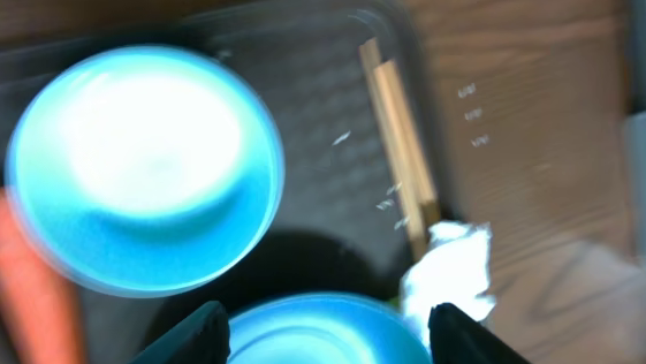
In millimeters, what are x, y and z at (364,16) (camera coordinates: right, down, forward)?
(29, -114, 259)

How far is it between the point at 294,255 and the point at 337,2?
173 mm

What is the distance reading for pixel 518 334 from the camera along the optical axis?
334mm

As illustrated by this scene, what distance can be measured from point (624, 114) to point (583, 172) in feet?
0.250

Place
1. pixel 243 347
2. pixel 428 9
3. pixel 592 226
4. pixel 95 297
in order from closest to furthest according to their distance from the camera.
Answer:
pixel 95 297 < pixel 243 347 < pixel 428 9 < pixel 592 226

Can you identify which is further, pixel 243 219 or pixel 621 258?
pixel 621 258

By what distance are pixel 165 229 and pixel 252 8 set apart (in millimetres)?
147

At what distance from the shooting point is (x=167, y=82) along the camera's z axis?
203mm

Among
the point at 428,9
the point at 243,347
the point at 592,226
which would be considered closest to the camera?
the point at 243,347

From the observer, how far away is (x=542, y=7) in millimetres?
315

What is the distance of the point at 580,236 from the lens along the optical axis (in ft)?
1.149

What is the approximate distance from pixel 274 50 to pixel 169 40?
2.47 inches

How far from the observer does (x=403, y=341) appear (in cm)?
24.8

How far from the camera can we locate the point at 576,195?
13.54 inches

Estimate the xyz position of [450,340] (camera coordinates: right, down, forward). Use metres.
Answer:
(0.029, 0.036, 0.084)

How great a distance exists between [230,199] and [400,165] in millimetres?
124

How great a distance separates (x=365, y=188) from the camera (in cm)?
27.2

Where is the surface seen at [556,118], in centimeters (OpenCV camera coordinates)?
(21.0, -5.7, 32.9)

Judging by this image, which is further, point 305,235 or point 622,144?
point 622,144

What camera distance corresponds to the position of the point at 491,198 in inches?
12.30

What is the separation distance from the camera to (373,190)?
10.78 inches

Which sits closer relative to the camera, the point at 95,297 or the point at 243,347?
the point at 95,297

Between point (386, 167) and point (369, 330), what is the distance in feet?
0.381
